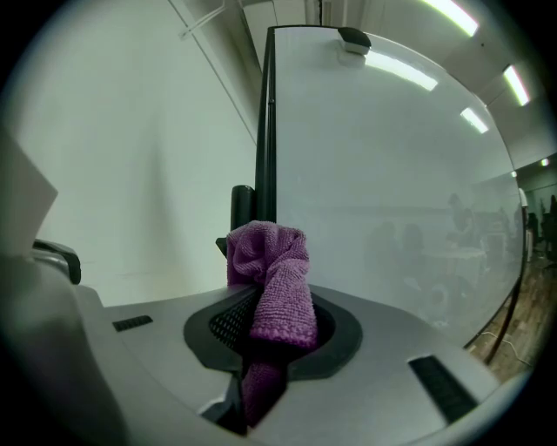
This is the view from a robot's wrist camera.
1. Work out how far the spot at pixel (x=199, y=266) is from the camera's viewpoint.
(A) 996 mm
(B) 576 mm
(B)
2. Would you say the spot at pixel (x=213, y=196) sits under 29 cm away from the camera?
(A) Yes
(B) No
(B)
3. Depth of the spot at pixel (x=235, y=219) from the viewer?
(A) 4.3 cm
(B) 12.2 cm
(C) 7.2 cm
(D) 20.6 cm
(B)
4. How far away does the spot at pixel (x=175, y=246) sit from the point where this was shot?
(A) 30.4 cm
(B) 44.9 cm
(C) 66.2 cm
(B)
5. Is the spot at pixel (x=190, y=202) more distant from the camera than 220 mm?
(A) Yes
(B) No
(A)
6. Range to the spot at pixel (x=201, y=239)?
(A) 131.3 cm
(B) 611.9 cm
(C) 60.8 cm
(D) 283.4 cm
(C)
